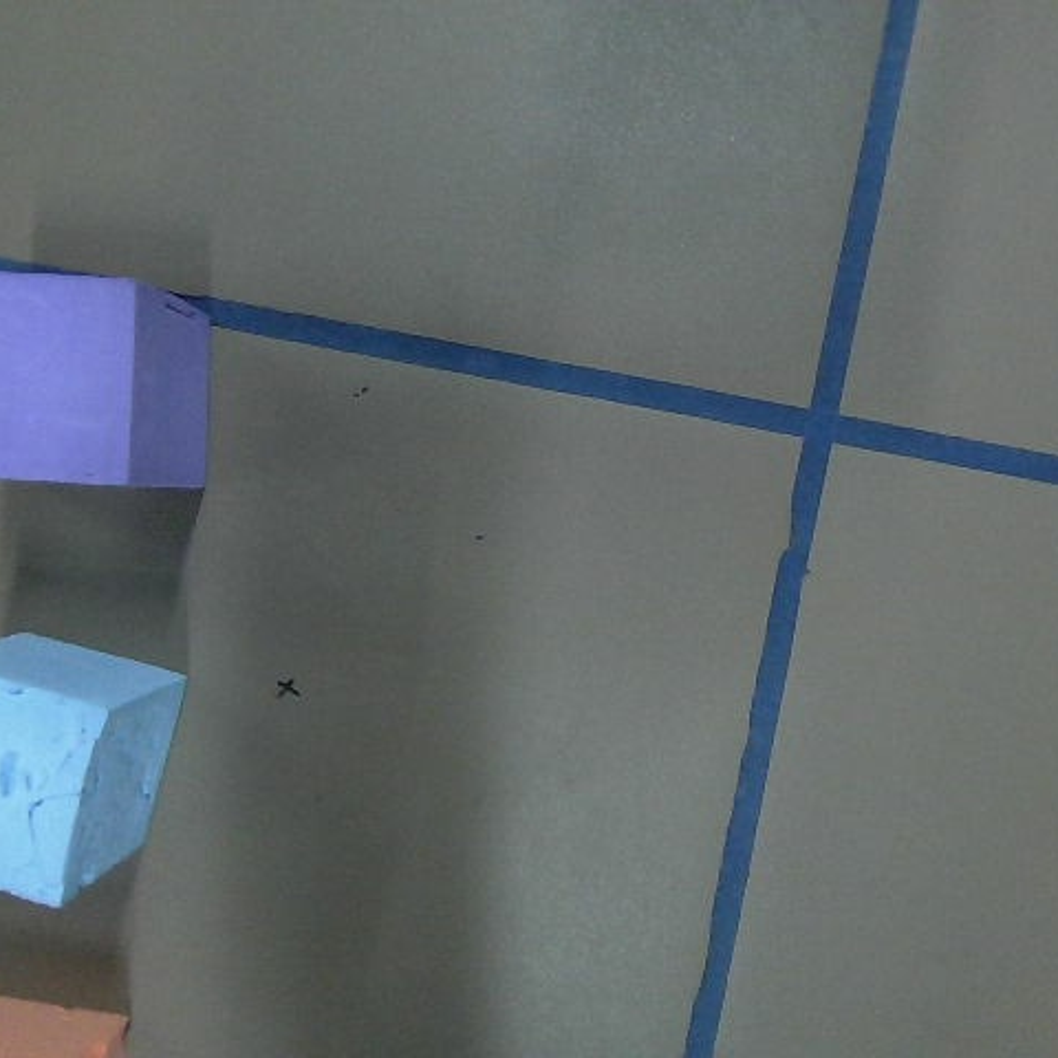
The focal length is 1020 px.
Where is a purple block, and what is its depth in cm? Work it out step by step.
Position in the image: (71, 380)
Opposite edges: (62, 480), (72, 275)
Span in the image = sqrt((72 - 62)**2 + (480 - 275)**2) = 205 px
Physical span ~ 5.9 cm
Depth = focal length * physical span / span in the image = 1020 * 5.9 / 205 = 29.4 cm
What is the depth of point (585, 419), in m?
0.35
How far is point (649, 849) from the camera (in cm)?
35.7
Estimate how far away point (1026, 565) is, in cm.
35.7
